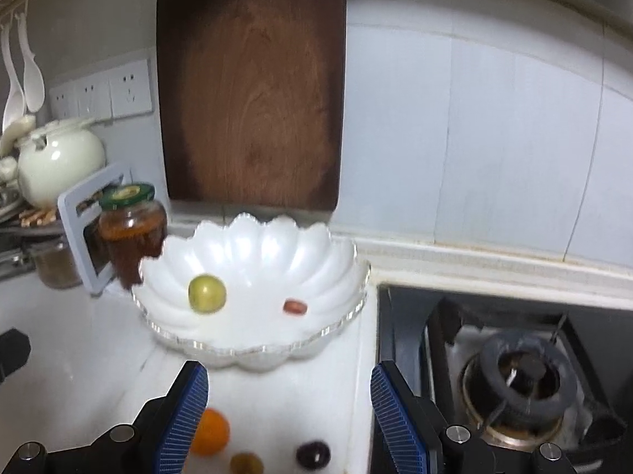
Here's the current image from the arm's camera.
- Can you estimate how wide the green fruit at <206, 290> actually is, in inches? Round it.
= 2
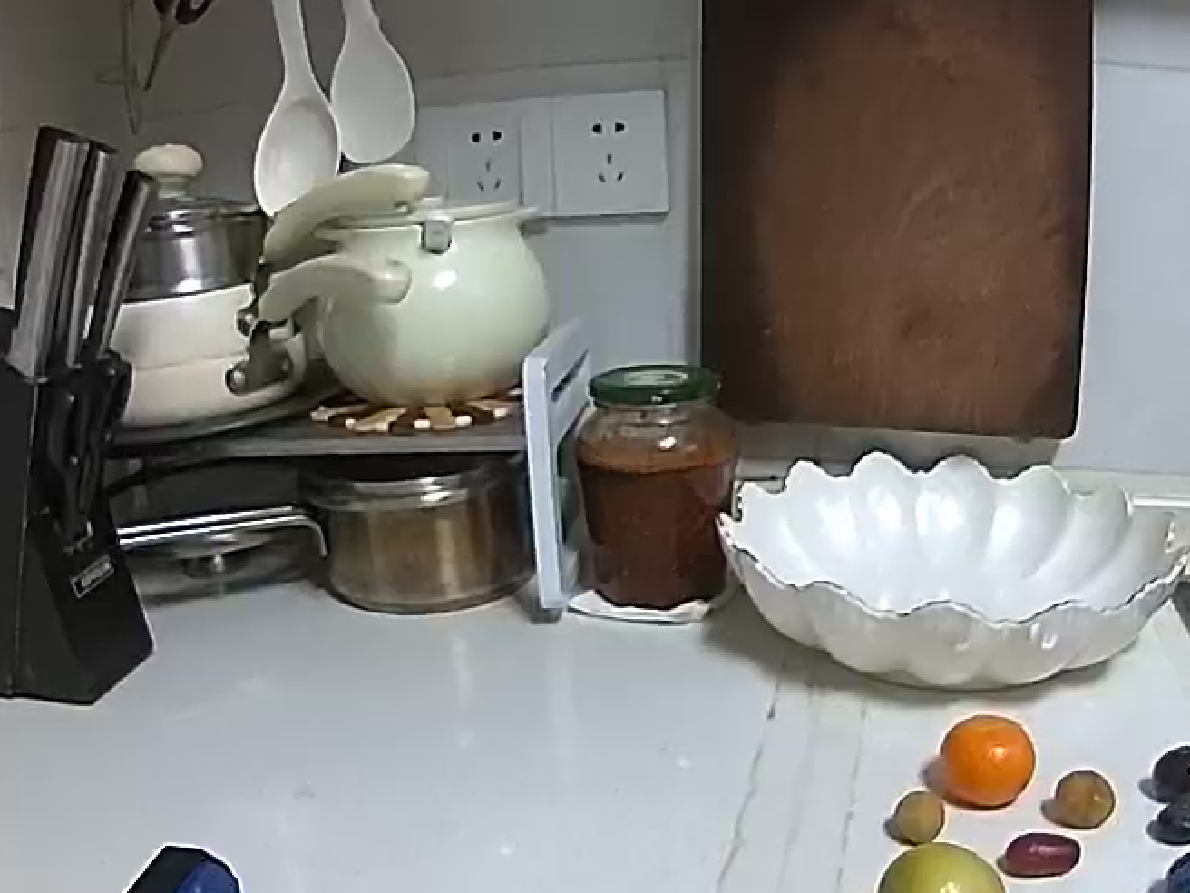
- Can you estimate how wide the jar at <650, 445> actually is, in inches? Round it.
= 4
